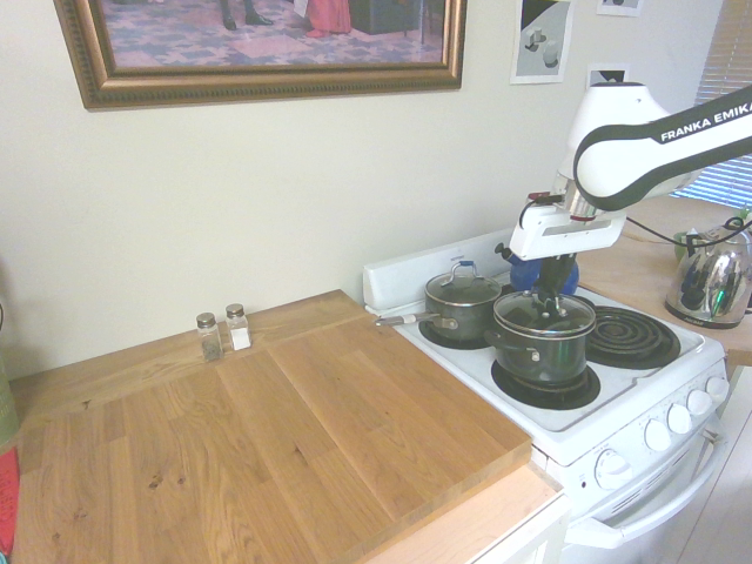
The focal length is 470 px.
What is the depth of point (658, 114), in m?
0.582
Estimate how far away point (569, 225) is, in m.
0.712
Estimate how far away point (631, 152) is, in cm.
51.2
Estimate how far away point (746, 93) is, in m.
0.433
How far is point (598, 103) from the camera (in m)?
0.611
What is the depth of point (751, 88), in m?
0.431
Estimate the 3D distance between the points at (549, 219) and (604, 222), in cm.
12.0
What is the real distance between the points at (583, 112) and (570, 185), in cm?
9.8
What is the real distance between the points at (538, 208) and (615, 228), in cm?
16.2
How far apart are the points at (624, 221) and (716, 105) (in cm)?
31.0
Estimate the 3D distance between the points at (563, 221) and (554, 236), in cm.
2.6
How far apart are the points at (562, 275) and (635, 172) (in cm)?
28.5
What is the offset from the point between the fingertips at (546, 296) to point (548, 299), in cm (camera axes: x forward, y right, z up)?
-1.4, -0.3, -0.4
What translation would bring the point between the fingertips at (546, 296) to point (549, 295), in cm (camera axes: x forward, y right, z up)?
-1.8, -0.3, 0.3
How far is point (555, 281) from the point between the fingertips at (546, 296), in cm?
4.1
